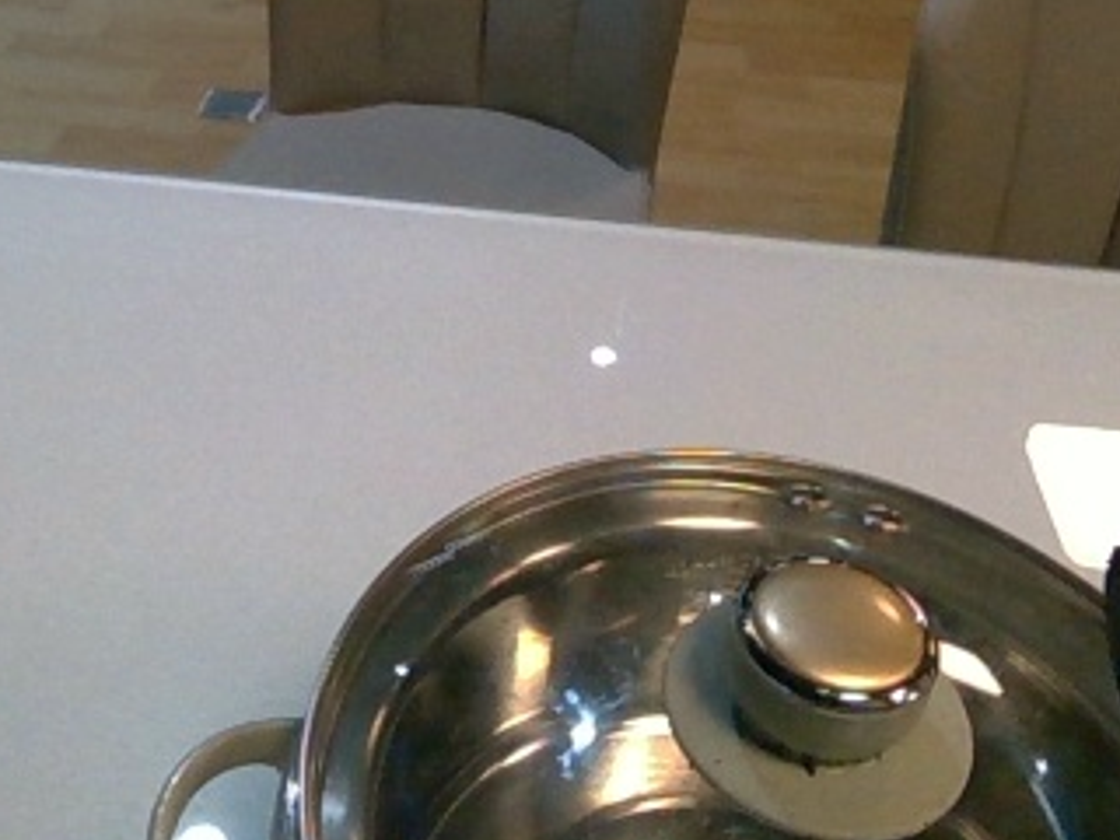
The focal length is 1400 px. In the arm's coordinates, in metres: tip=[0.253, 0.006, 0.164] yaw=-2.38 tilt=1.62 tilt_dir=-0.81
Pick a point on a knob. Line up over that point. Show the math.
Knob: pixel (831, 649)
Going straight down, the gripper lands: below the picture
Gap right in the picture ≈ 0.090 m
Gap up in the picture ≈ 0.148 m
Picture right, in the arm's axes = (cos(yaw), sin(yaw)) = (cos(-2.38), sin(-2.38)) = (-0.724, -0.690)
Picture up, in the arm's axes = (-sin(yaw), cos(yaw)) = (0.690, -0.724)
Move = gap right * picture right + gap up * picture up = 0.090 * (-0.724, -0.690) + 0.148 * (0.690, -0.724) = (0.037, -0.169) m
Goal = tip + move = (0.253, 0.006) + (0.037, -0.169) = (0.290, -0.163) m
Length of the move = sqrt(0.037^2 + (-0.169)^2) = 0.173 m
Lined up already (within 0.02 m)? 0.173 >= 0.02, so no
